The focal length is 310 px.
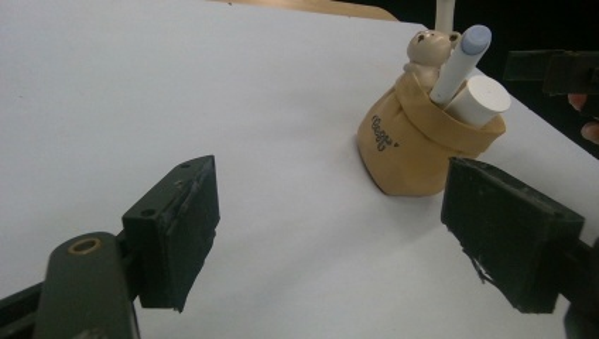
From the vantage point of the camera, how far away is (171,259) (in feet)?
0.213

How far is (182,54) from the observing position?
0.266 metres

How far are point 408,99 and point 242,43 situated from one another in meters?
0.192

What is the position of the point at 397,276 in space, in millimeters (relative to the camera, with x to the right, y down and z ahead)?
(61, 66, 189)

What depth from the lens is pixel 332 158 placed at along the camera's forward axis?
0.241m

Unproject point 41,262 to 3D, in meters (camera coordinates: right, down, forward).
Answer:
(-0.111, 0.040, 0.131)

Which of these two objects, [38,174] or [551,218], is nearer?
[551,218]

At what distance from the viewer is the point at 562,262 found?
64mm

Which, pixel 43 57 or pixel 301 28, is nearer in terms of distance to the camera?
pixel 43 57

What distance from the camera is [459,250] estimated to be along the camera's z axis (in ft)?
0.727

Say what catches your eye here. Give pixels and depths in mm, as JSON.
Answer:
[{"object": "thick white cylinder", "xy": [479, 102], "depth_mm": 167}]

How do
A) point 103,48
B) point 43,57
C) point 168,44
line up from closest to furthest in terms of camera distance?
1. point 43,57
2. point 103,48
3. point 168,44

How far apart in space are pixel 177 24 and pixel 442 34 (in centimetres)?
23.8

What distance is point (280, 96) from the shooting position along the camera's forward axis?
273 mm

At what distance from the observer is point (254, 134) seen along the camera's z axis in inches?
9.04

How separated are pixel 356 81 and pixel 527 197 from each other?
0.961 feet

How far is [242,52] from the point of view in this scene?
30.0 cm

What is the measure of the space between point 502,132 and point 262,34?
0.850 ft
